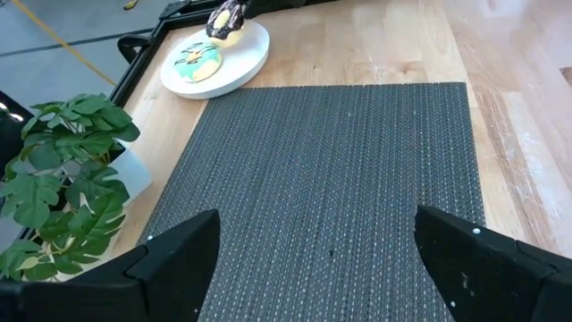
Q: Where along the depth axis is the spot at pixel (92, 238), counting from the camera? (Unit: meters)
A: It's about 0.282 meters away.
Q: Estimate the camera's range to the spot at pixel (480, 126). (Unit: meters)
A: Somewhere near 0.319 meters.
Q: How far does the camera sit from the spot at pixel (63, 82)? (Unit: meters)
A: Close to 2.456 meters.
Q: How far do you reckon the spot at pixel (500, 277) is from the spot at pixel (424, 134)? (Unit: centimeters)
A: roughly 28.9 centimeters
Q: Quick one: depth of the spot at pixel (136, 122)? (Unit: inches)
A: Somewhere near 18.5 inches.
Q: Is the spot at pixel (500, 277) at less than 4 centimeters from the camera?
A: No
